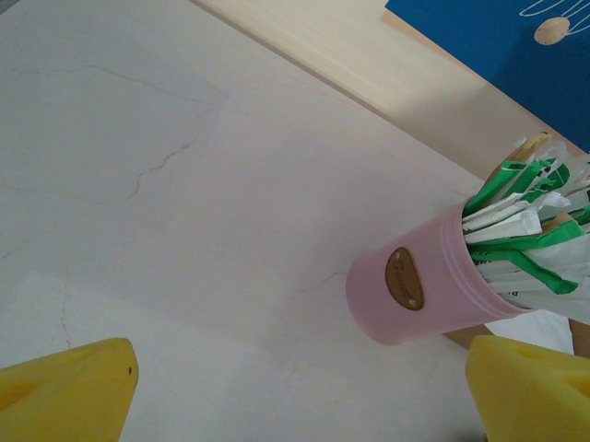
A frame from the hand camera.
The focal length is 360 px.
1. Does the right side of the frame lie nearer to the pink cup than the left side does?
yes
2. Is the horizontal gap from the pink cup to the left edge bigger than half the image width?
yes
